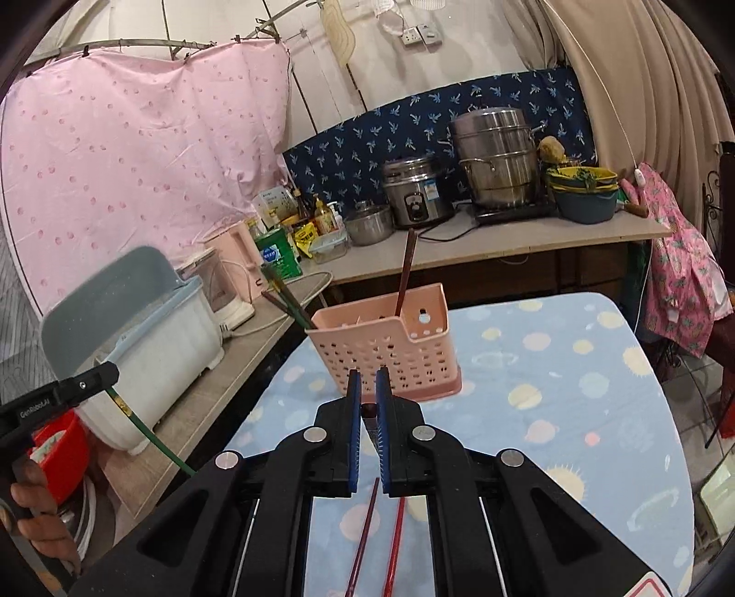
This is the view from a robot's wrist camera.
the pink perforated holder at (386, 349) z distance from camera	35.8 centimetres
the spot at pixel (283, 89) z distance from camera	108.1 centimetres
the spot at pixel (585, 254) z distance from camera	66.1 centimetres
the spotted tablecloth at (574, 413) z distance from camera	26.5 centimetres
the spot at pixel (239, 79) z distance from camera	86.1 centimetres
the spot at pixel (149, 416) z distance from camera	38.2 centimetres
